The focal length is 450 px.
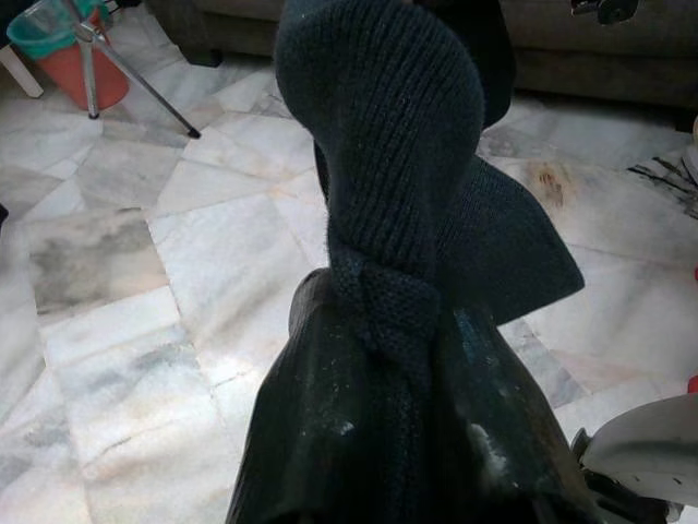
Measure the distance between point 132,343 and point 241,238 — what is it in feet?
1.140

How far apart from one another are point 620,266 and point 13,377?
1374 mm

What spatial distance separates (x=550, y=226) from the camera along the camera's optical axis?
10.9cm

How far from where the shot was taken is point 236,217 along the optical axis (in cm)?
115.6

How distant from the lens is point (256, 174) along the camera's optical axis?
1233mm

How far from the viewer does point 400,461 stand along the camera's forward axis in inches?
2.38

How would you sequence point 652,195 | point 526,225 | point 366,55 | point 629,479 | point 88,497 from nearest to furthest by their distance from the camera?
point 366,55 < point 526,225 < point 629,479 < point 88,497 < point 652,195

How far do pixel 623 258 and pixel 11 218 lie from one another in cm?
160.3

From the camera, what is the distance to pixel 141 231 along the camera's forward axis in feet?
3.825

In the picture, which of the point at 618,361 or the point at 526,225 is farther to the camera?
the point at 618,361

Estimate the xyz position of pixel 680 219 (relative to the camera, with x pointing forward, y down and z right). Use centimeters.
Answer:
(101.7, -9.8, 75.9)

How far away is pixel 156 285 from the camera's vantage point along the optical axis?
106.8cm

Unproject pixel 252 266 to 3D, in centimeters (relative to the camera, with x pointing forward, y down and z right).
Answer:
(106.6, 1.2, -24.2)

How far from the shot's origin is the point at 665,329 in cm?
89.1

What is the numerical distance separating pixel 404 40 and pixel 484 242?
0.056m

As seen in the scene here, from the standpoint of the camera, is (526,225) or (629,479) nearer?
(526,225)

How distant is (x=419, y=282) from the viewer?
0.207ft

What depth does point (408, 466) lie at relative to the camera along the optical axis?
0.198 ft

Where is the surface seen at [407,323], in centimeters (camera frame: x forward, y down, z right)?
(6.2, 0.9, 0.8)

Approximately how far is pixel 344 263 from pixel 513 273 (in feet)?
0.197

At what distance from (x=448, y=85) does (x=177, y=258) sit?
1.136 meters

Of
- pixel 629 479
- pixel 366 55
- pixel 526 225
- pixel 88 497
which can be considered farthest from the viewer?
pixel 88 497

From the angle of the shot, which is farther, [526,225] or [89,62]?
[89,62]
